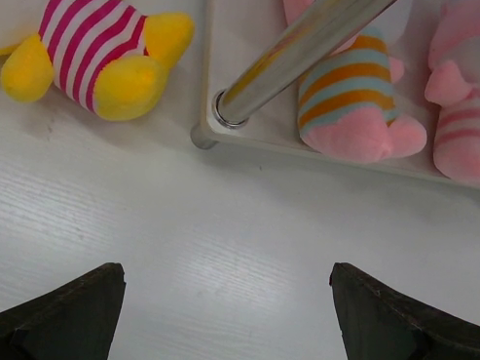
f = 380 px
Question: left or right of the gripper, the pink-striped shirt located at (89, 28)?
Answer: left

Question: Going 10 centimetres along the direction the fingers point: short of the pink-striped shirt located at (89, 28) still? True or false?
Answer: true

